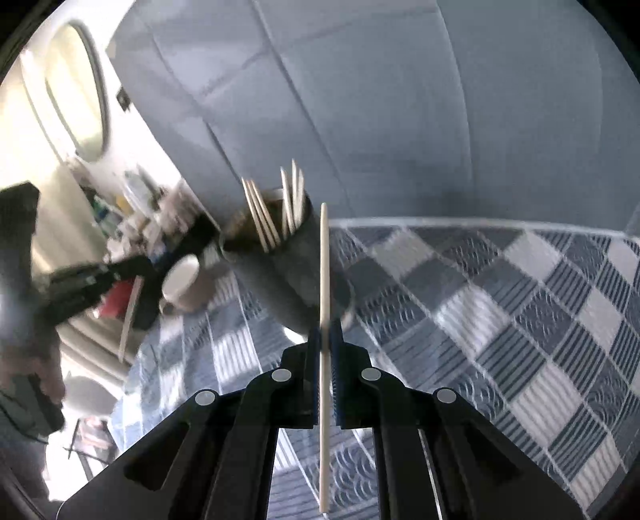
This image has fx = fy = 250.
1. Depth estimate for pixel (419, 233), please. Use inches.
Around 14.4 inches
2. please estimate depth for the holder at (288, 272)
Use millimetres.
Around 222 millimetres
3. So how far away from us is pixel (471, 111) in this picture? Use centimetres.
Around 20.4 centimetres
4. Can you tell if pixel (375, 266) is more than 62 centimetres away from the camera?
No
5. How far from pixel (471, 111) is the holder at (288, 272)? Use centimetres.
Around 27.6 centimetres
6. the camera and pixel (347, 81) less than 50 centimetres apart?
Yes
